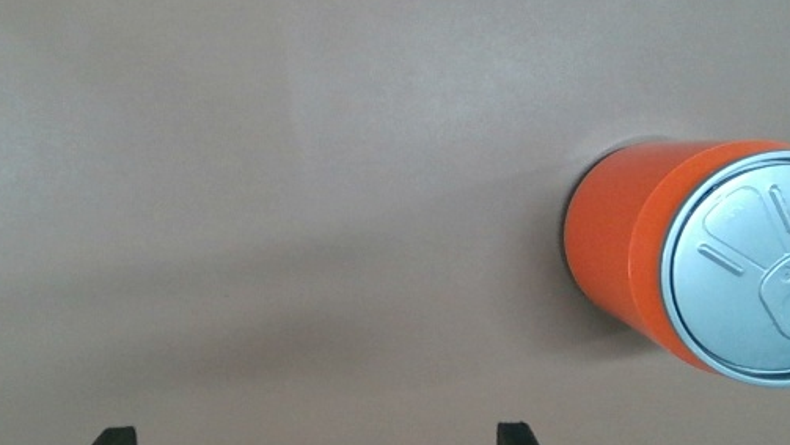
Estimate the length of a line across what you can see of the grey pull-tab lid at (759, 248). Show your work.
Real span ~ 16.2 cm
Edge pixels: (759, 156), (759, 382)
Apparent span = 382 - 156 = 226 px
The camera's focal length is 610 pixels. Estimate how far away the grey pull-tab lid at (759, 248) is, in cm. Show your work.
Depth = focal length * real span / apparent span = 610 * 16.2 / 226 = 43.7 cm
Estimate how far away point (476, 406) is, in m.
0.651
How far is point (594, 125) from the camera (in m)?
0.614
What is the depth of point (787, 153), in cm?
41.5
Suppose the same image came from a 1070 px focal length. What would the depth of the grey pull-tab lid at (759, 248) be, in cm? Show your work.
Depth = focal length * real span / apparent span = 1070 * 16.2 / 226 = 76.7 cm
